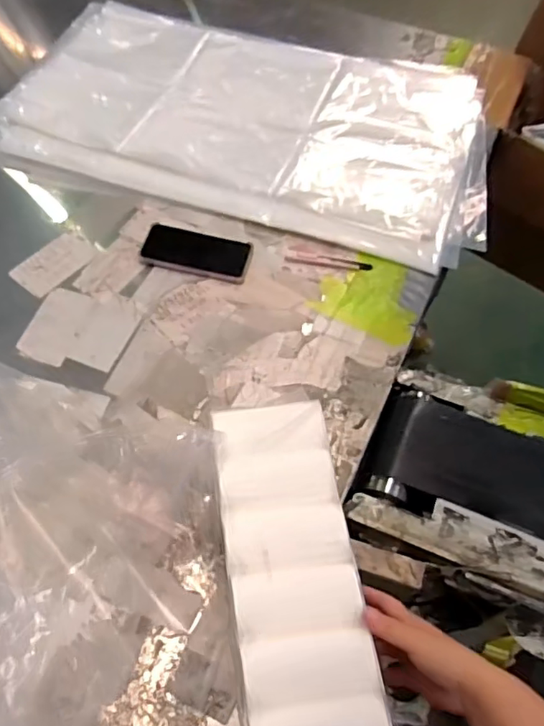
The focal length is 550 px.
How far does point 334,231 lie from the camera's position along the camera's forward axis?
2.983 feet

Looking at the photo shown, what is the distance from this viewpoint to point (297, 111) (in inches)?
41.99

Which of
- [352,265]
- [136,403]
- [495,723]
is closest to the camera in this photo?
[495,723]

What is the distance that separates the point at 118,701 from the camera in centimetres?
51.7

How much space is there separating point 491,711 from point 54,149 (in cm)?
100.0

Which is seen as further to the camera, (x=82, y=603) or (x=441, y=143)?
(x=441, y=143)

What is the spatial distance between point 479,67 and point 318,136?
1.213 ft

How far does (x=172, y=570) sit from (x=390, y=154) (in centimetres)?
77.8

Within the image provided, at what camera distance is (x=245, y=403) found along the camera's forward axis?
0.733 meters

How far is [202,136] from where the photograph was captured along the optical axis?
1.014 metres

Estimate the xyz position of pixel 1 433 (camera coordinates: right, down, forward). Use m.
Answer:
(-0.345, 0.089, 0.669)

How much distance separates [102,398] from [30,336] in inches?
5.92

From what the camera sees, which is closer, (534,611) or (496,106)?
(534,611)

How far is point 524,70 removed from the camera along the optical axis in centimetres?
116.5

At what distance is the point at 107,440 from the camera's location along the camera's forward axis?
68.6cm

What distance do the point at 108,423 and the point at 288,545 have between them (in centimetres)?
30.0

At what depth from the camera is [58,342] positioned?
0.768m

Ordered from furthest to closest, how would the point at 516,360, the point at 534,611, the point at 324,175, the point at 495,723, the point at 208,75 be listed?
the point at 516,360 → the point at 208,75 → the point at 324,175 → the point at 534,611 → the point at 495,723

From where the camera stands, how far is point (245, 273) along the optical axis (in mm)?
856

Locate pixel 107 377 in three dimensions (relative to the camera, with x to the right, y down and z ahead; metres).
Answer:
(-0.225, 0.021, 0.740)

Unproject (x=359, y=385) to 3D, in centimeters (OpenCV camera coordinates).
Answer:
(11.6, 3.3, 76.3)

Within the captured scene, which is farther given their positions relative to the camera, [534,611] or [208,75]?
[208,75]

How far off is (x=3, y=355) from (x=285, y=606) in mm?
505
